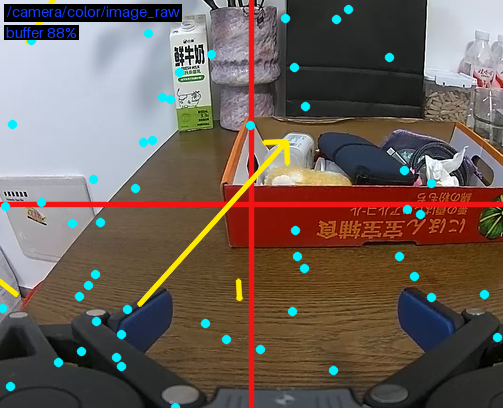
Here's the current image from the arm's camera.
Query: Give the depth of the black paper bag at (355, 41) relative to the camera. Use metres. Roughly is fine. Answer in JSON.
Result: {"estimate_m": 0.57}
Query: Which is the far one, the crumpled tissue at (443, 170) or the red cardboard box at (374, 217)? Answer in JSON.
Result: {"estimate": "crumpled tissue"}
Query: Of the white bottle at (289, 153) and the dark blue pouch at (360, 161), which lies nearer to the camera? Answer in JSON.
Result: {"estimate": "dark blue pouch"}
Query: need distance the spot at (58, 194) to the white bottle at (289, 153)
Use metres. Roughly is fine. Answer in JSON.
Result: {"estimate_m": 0.86}
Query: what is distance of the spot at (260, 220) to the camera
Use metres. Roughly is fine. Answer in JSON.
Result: {"estimate_m": 0.34}
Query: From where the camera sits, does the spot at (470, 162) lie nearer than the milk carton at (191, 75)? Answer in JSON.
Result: {"estimate": true}
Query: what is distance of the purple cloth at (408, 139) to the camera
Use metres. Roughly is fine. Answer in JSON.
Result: {"estimate_m": 0.40}
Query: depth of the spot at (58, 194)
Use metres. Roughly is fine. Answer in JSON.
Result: {"estimate_m": 0.98}
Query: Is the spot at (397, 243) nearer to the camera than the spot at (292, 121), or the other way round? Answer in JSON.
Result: {"estimate": "spot at (397, 243)"}
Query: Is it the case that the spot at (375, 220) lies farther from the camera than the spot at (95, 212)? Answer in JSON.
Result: {"estimate": false}
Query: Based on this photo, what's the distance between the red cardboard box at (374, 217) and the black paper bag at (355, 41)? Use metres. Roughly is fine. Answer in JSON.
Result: {"estimate_m": 0.40}
